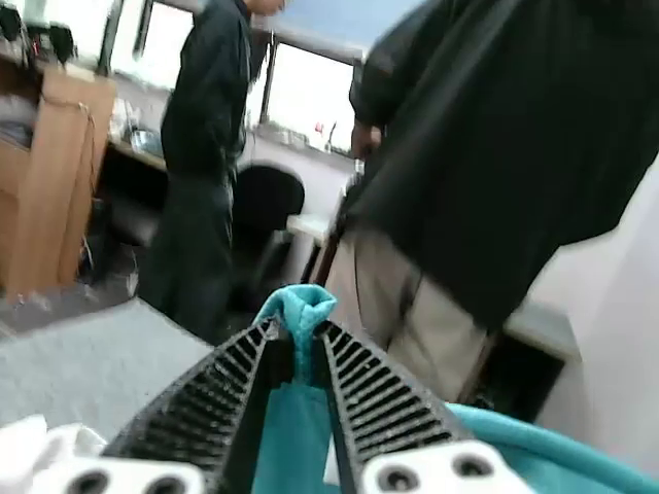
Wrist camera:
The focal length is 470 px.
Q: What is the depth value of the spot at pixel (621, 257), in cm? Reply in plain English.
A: In camera coordinates, the spot at pixel (621, 257) has a depth of 146.5 centimetres.
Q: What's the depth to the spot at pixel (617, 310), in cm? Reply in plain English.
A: In this image, the depth of the spot at pixel (617, 310) is roughly 145.4 centimetres.
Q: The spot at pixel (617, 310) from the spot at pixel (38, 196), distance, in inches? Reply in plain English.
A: The spot at pixel (617, 310) and the spot at pixel (38, 196) are 83.4 inches apart.
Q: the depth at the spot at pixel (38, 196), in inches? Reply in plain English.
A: Along the camera's viewing axis, the spot at pixel (38, 196) is 73.9 inches out.
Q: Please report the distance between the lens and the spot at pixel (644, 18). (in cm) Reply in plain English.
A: Seen from the camera, the spot at pixel (644, 18) lies at a depth of 62.3 centimetres.
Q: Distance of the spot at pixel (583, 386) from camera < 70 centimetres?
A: no
